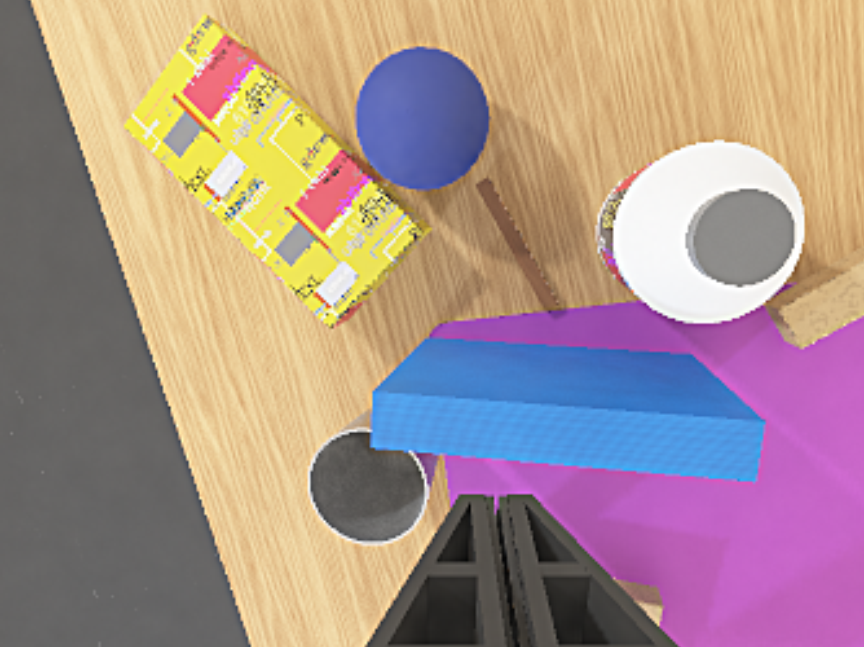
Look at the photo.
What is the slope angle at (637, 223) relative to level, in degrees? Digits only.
57
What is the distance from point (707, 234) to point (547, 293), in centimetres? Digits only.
16.2
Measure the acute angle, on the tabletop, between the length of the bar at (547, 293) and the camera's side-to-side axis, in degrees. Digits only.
60
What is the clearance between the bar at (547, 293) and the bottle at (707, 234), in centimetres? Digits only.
3.2
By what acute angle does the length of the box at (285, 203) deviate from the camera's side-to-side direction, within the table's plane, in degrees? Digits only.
44
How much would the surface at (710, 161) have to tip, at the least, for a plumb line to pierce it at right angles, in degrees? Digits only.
57
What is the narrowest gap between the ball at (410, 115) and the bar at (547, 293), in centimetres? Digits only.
1.2
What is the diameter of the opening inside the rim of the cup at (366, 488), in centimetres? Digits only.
5.7
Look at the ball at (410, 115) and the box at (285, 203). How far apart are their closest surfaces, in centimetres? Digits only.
0.5
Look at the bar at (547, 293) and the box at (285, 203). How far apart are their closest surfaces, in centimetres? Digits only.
3.3
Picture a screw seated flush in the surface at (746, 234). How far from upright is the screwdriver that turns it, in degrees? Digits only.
0
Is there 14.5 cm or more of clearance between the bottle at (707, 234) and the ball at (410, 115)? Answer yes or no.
no
